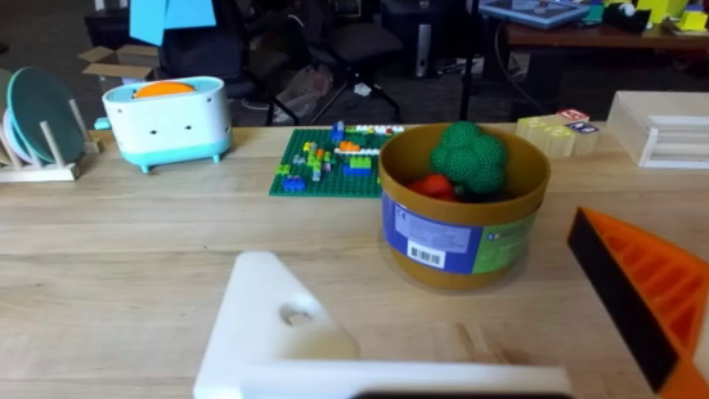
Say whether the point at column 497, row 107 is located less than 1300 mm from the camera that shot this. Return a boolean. False
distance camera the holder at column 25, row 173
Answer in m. I'd say 0.579 m.
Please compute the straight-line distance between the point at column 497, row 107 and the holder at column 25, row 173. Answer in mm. About 2447 mm apart.
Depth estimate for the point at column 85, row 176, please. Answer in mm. About 592 mm from the camera.
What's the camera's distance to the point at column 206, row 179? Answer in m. Somewhere near 0.583 m.
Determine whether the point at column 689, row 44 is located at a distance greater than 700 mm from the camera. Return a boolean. True
